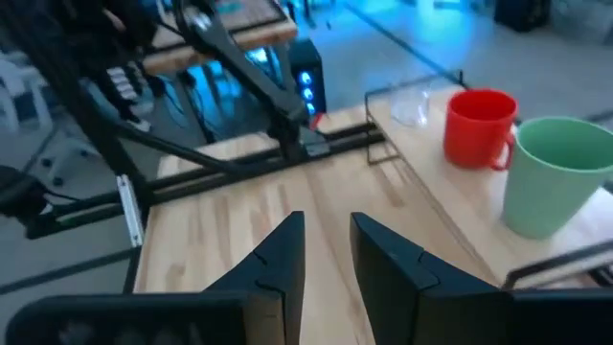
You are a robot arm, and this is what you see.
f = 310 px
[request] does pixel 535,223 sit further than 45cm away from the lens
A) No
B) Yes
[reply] A)
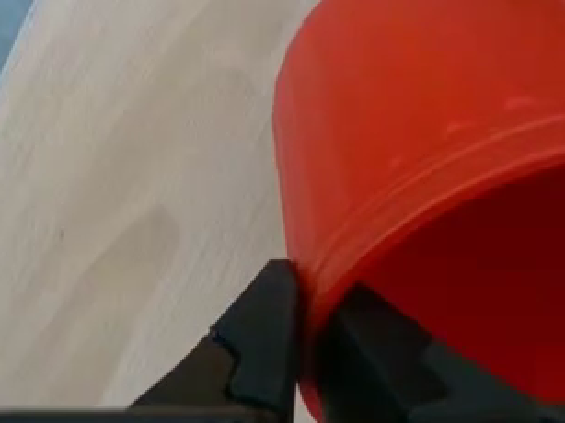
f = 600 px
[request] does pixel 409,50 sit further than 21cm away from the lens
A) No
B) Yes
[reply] A)
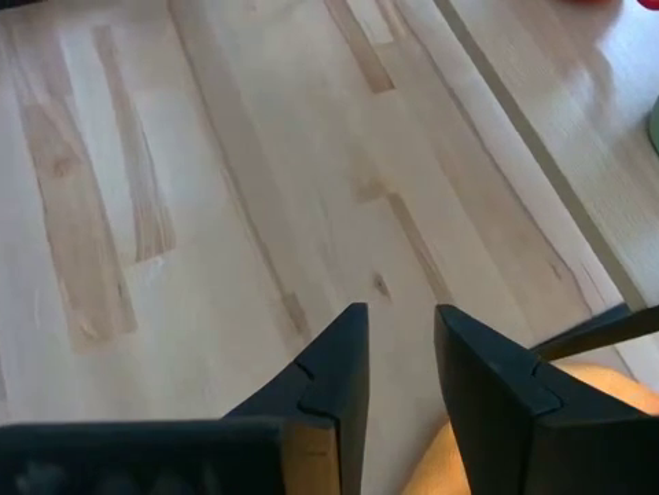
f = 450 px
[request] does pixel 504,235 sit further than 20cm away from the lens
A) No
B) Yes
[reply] B)
